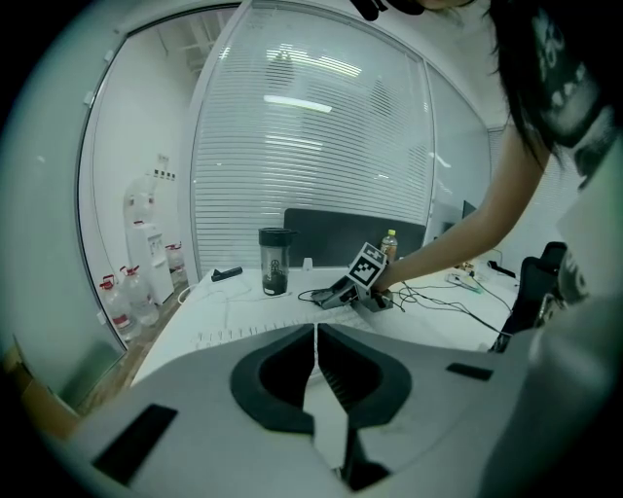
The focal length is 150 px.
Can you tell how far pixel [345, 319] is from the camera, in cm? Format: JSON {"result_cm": 31.1}
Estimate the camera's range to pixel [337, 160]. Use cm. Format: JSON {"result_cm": 57.8}
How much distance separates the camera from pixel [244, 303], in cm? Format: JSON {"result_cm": 36.8}
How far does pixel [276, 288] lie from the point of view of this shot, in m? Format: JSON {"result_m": 0.415}
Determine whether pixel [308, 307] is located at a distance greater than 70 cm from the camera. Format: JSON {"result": false}
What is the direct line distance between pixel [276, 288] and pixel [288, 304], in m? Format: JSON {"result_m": 0.060}
